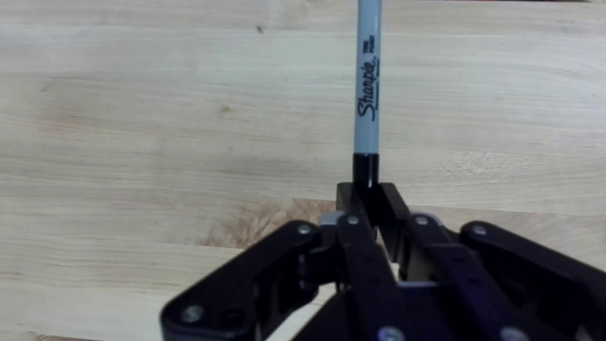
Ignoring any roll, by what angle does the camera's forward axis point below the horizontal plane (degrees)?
84
